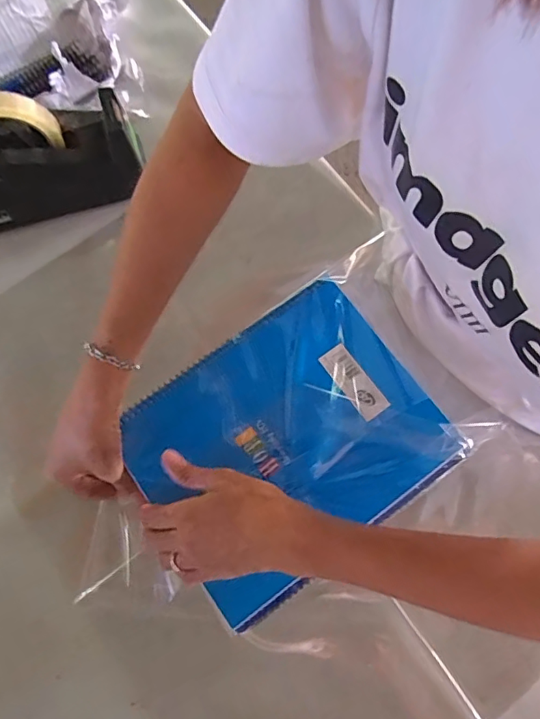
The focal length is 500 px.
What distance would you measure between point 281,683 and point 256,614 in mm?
86

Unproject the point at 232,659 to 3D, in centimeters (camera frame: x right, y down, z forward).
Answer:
(-3.3, 26.6, 43.8)

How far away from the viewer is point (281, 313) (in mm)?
469

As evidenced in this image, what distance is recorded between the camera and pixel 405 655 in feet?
1.422

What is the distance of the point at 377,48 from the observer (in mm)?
271

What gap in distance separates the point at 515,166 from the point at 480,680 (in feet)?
1.260

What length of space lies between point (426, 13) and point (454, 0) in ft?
0.054

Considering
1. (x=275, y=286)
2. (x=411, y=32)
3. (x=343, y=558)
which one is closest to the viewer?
(x=411, y=32)

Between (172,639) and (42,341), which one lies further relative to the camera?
(42,341)

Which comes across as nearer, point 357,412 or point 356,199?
point 357,412

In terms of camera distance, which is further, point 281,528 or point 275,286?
point 275,286

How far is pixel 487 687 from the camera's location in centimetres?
39.6

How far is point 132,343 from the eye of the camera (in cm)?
38.9

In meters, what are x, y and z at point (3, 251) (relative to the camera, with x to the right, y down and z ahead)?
(-0.283, -0.114, 0.547)

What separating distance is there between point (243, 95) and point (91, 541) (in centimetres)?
39.4

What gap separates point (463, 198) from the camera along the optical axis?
0.282m

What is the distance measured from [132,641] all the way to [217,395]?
0.751 ft

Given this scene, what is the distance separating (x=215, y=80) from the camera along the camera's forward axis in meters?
0.327

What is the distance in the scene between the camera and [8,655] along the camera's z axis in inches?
17.24

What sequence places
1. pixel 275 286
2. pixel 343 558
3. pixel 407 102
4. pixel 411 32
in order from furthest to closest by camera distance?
pixel 275 286, pixel 343 558, pixel 407 102, pixel 411 32

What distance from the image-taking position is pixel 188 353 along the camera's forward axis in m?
0.550

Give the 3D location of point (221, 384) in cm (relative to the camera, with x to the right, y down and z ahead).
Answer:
(-4.3, 2.4, 45.3)

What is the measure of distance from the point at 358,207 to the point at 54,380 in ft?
1.187
